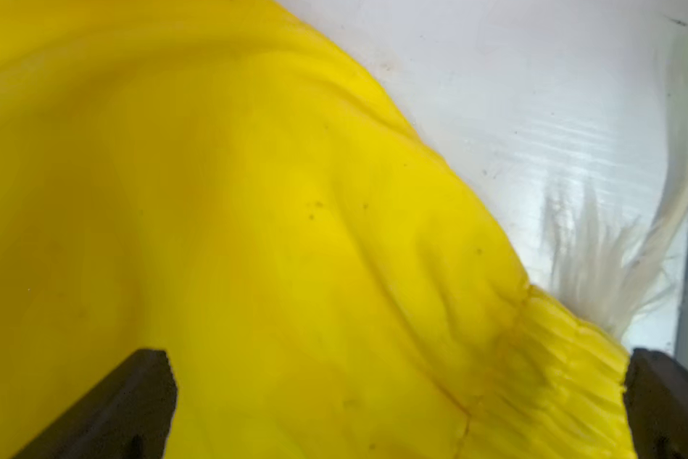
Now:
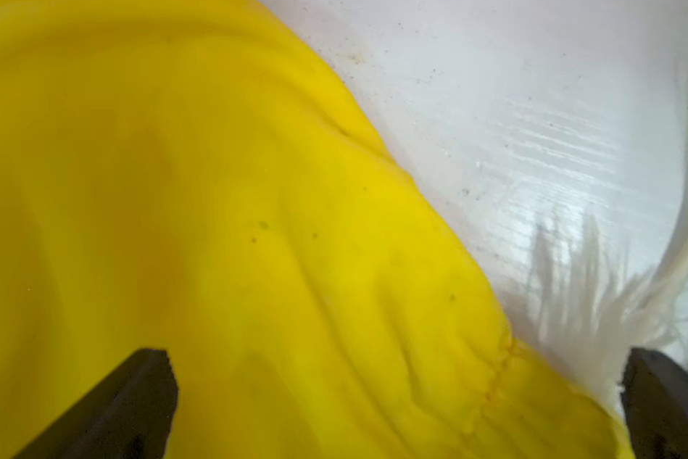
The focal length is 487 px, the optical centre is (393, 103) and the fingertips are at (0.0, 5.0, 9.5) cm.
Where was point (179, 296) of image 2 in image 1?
[253, 265]
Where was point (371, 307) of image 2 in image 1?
[413, 261]
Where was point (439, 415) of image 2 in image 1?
[473, 347]
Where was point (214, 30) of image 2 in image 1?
[272, 47]
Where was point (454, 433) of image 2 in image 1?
[486, 361]
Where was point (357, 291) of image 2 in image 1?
[401, 249]
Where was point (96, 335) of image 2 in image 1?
[189, 298]
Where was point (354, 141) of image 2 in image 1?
[393, 129]
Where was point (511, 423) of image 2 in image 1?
[533, 350]
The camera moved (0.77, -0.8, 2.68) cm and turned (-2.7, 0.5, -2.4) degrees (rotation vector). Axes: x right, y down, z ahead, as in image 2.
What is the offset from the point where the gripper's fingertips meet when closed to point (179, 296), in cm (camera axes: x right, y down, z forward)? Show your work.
Same point in image 1: (253, 265)
Lens distortion: small
Corrected for the turn = (253, 265) rotated by (2.7, -0.5, 2.4) degrees = (244, 234)
Disparity in x = 244 - 179 = 65 px
Pixels from centre = 244 - 393 = -149 px
Depth = (focal length * move right - pixels from centre * move ahead) / disparity = (487 * 0.77 - (-149) * 2.68) / 65 = (374.99 - (-399.32)) / 65 = 774.31 / 65 = 11.9 cm
Right of the camera: about -5.2 cm
Down from the camera: about 4.4 cm
Offset = (right, down, depth) - fingertips = (-5.2, 4.4, 11.9) - (0.0, 5.0, 9.5) = (-5.2, -0.6, 2.4) cm
Is that point where the fingertips would close? no
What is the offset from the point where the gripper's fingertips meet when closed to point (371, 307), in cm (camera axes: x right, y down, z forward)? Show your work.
Same point in image 1: (413, 261)
Lens distortion: small
Corrected for the turn = (413, 261) rotated by (2.7, -0.5, 2.4) degrees = (402, 237)
Disparity in y = 237 - 307 = -70 px
Pixels from centre = 237 - 103 = 134 px
Depth = (focal length * move down - pixels from centre * move ahead) / disparity = (487 * (-0.8) - 134 * 2.68) / (-70) = (-389.6 - 359.12) / (-70) = -748.72 / (-70) = 10.7 cm
Right of the camera: about -0.5 cm
Down from the camera: about 4.2 cm
Offset = (right, down, depth) - fingertips = (-0.5, 4.2, 10.7) - (0.0, 5.0, 9.5) = (-0.5, -0.8, 1.2) cm
Is that point where the fingertips would close? maybe
